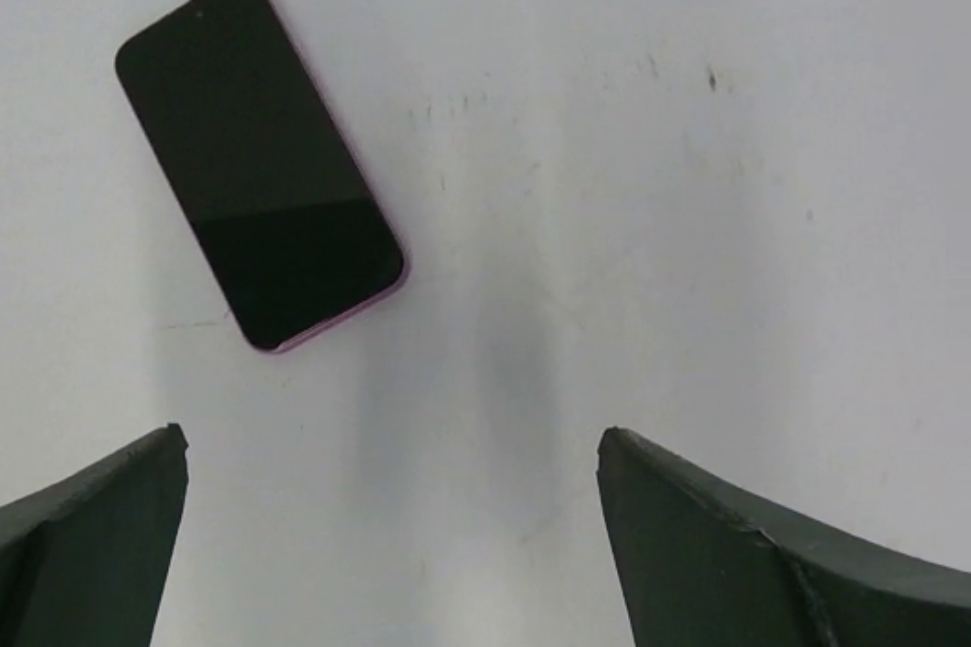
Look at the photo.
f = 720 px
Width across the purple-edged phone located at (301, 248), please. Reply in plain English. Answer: The purple-edged phone located at (301, 248) has a width of 7.1 centimetres.
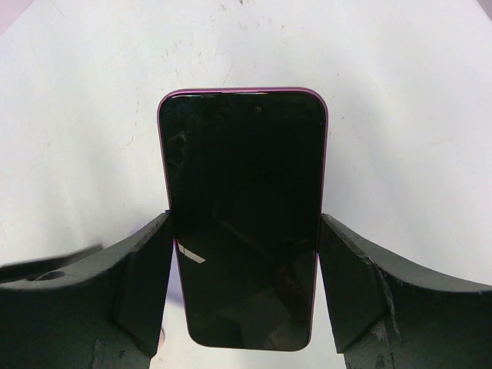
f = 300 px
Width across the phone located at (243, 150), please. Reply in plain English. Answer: The phone located at (243, 150) has a width of 6.8 centimetres.
